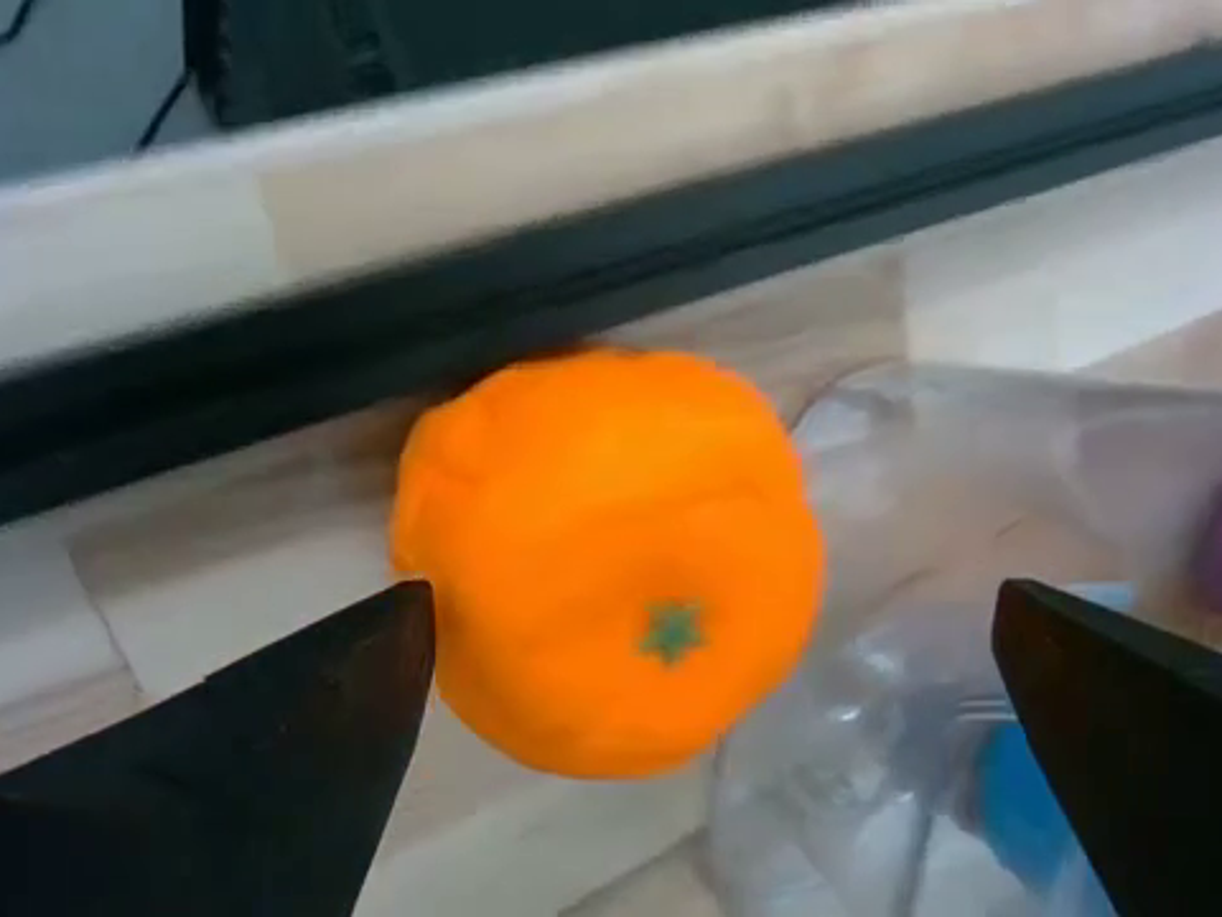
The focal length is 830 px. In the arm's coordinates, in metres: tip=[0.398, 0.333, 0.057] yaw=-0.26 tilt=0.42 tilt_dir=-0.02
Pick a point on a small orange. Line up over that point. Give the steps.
Small orange: pixel (607, 533)
Where the gripper would land: (694, 587)
Offset right in the picture ≈ -0.013 m
Offset up in the picture ≈ 0.010 m
Picture right, in the arm's axes = (cos(yaw), sin(yaw)) = (cos(-0.26), sin(-0.26)) = (0.966, -0.257)
Picture up, in the arm's axes = (-sin(yaw), cos(yaw)) = (0.257, 0.966)
Move = offset right * picture right + offset up * picture up = -0.013 * (0.966, -0.257) + 0.010 * (0.257, 0.966) = (-0.010, 0.013) m
Target = tip + move = (0.398, 0.333) + (-0.010, 0.013) = (0.388, 0.346) m
Distance to move = sqrt((-0.010)^2 + 0.013^2) = 0.016 m
Lined up to begin with (within 0.02 m)? 0.016 < 0.02, so yes
